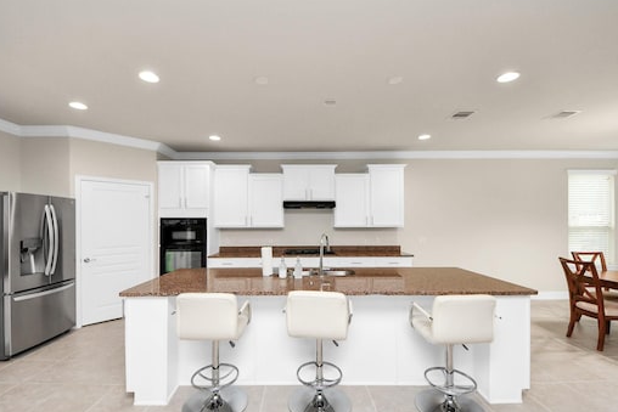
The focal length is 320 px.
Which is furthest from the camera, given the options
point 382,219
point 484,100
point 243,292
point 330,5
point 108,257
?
point 382,219

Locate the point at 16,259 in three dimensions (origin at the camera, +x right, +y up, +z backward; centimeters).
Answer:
(-294, -54, -308)

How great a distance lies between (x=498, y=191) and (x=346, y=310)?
15.5 ft

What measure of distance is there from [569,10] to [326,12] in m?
1.37

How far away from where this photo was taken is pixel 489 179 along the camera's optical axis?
5.63 metres

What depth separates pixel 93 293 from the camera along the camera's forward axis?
408cm

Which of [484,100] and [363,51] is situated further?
[484,100]

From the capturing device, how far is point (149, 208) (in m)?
4.67

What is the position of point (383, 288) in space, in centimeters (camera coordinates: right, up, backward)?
(56, -63, -242)

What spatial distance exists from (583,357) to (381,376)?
2.24 m

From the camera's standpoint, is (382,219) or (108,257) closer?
(108,257)

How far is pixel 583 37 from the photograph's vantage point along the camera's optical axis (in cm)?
219

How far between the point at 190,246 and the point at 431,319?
12.0 feet

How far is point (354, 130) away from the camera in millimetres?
4299

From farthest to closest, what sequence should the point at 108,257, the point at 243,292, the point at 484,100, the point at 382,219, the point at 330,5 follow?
the point at 382,219, the point at 108,257, the point at 484,100, the point at 243,292, the point at 330,5

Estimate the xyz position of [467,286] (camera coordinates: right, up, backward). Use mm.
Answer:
(1211, -619, -2480)

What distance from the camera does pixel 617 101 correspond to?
3368mm

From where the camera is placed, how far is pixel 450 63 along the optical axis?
2.52 m

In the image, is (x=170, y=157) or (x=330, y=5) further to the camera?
(x=170, y=157)

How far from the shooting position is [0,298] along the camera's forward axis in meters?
2.99

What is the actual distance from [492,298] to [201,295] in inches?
73.9

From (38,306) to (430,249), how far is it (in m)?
5.46

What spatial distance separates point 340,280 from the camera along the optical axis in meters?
2.72
